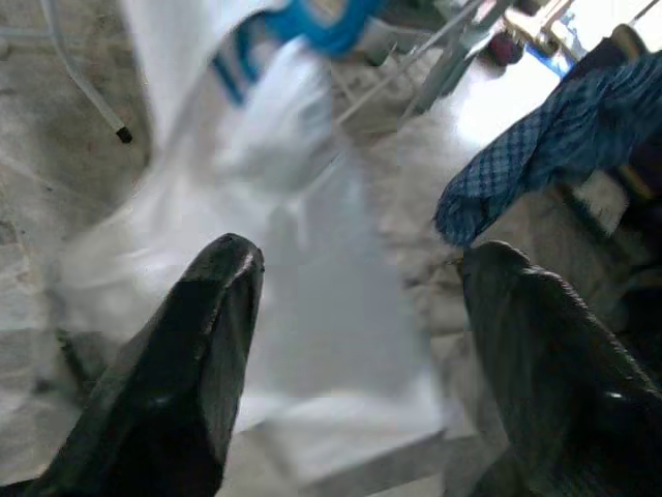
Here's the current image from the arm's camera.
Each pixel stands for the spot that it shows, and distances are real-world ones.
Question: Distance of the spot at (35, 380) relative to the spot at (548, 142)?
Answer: 90.7 centimetres

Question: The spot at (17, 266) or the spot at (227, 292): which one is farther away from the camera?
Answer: the spot at (17, 266)

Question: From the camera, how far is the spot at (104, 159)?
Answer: 89.3 centimetres

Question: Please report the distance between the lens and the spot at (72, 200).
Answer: 83.8 centimetres

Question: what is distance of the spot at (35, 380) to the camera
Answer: 68.5 centimetres

